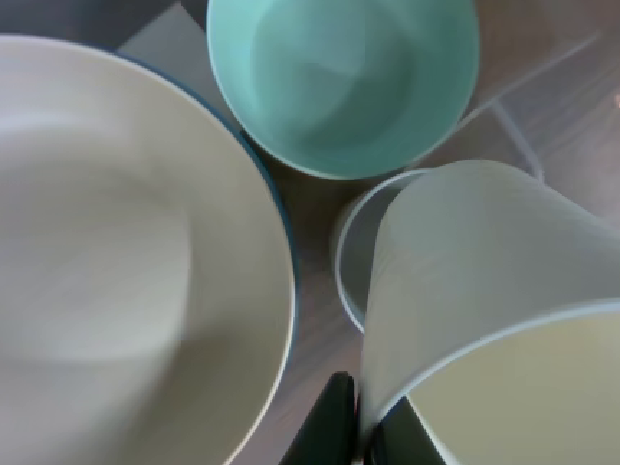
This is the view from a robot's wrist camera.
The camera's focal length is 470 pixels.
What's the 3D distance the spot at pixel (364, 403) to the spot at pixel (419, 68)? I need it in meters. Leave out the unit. 0.199
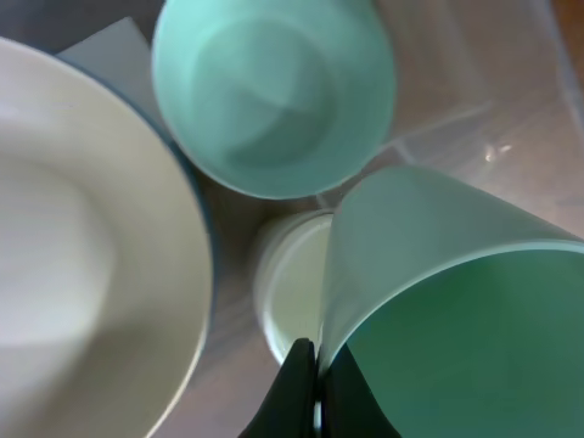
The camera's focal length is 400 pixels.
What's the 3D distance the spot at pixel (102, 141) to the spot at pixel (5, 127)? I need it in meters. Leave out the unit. 0.045
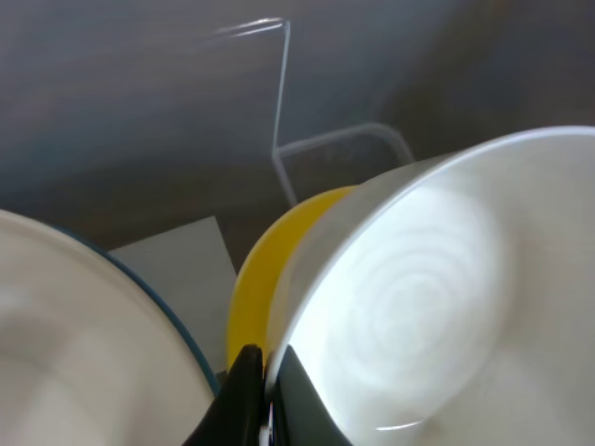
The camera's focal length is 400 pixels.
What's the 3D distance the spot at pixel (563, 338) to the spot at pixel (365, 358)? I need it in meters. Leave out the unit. 0.066
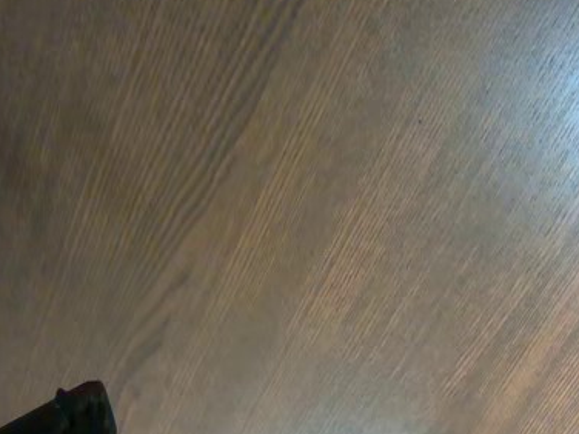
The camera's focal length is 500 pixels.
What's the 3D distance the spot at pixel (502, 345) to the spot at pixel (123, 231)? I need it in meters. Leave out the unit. 0.244
